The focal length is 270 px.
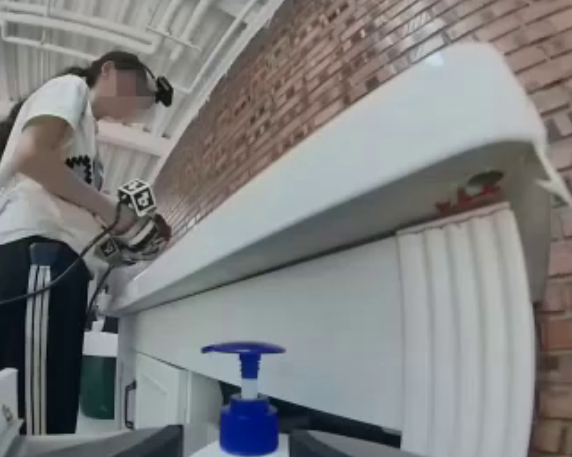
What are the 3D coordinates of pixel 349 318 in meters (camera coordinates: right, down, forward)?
(0.035, 0.047, 0.139)

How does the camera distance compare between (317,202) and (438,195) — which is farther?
(317,202)

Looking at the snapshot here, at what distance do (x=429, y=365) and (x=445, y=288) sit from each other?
33 mm

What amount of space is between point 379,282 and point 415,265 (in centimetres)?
2.0

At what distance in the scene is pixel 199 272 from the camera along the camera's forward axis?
21.7 cm

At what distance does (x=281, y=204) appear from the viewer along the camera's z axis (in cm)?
14.9

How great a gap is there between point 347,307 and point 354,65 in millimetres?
997

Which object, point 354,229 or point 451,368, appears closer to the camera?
point 451,368

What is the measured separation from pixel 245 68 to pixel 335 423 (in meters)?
1.892

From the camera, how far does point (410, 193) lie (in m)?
0.107

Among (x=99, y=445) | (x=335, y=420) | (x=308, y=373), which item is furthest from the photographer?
(x=308, y=373)

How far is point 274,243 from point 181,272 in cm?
12.5

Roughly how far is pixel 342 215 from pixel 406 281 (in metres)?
0.042

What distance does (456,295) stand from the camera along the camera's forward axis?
0.338 feet

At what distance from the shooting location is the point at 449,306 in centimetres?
10.4

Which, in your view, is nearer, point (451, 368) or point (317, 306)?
point (451, 368)

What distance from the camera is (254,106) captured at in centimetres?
141.0

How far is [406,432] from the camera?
0.094 metres

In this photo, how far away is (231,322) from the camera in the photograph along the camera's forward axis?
8.66 inches

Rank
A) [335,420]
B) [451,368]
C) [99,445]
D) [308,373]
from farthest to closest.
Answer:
[308,373] > [335,420] > [451,368] > [99,445]

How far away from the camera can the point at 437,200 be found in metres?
0.108

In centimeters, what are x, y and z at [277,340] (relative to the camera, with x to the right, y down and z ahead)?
(-0.4, 7.5, 17.3)

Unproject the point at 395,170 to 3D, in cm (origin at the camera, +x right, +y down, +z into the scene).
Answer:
(4.0, -2.2, 10.1)
